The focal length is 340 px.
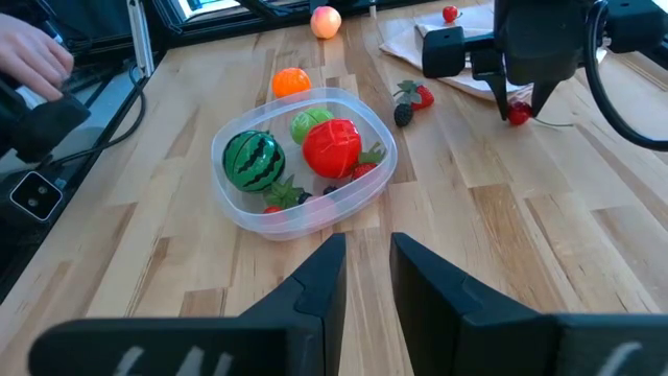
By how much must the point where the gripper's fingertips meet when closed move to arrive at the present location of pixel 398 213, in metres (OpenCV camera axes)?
(0.041, 0.003, 0.199)

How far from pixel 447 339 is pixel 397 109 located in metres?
0.35

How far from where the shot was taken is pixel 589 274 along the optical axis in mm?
245

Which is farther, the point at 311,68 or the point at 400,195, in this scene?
the point at 311,68

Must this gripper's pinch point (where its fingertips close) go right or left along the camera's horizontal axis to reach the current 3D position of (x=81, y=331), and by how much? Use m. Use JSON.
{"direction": "left", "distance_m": 0.038}

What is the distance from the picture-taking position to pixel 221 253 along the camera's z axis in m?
0.30

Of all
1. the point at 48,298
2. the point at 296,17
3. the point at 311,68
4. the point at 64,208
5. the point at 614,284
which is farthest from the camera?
the point at 296,17

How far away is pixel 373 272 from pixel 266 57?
443 mm

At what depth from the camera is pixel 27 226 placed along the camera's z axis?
34.0 centimetres

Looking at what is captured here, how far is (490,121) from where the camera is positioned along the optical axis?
37.7 cm

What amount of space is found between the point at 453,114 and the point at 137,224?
1.200 feet

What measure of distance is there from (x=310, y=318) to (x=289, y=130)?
1.055ft

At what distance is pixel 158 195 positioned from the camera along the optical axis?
37.1cm

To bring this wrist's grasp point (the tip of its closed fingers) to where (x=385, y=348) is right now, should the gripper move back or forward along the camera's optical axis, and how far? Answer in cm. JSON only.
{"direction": "forward", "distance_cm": 12.2}

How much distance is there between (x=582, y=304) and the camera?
23.2 centimetres

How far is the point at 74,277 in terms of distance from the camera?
31.1cm

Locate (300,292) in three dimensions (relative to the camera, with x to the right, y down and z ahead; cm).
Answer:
(-0.8, 2.0, 6.7)

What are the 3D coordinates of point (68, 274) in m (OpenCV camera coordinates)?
(-0.256, 0.079, 0.314)

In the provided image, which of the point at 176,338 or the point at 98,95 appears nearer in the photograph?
the point at 176,338

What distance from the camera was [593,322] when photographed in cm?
3.5

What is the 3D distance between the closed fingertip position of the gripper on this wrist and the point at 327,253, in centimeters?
2.5

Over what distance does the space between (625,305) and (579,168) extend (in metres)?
0.13

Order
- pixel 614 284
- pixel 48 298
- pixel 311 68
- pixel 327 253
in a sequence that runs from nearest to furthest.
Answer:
pixel 327 253 → pixel 614 284 → pixel 48 298 → pixel 311 68

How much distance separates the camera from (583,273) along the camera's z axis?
0.25 meters

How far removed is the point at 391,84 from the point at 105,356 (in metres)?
0.46

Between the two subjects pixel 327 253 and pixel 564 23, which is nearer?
pixel 327 253

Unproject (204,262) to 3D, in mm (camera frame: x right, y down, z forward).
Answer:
(-122, 64, 301)
